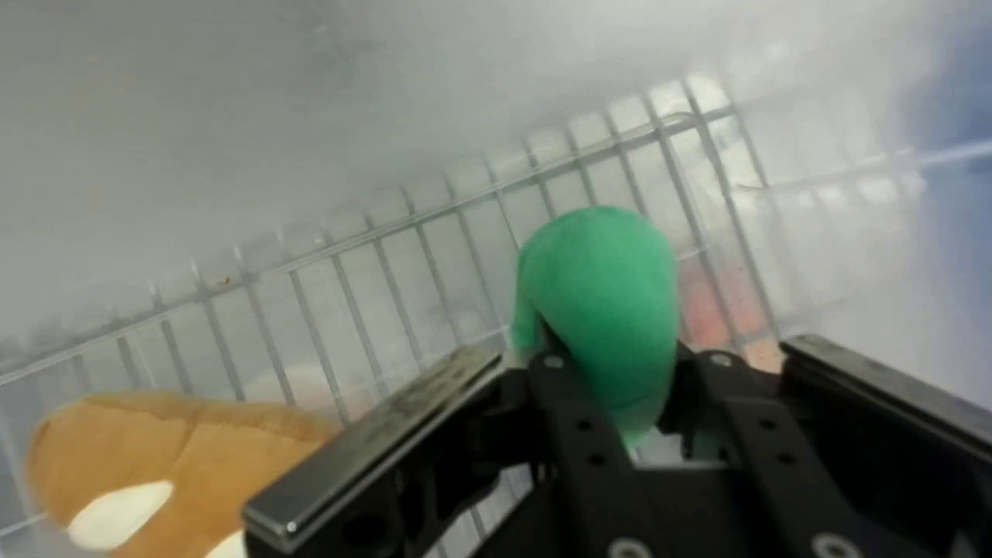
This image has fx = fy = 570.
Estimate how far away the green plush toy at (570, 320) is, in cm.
14.8
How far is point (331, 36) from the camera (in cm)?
24.2
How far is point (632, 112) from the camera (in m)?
0.26
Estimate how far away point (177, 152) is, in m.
0.24
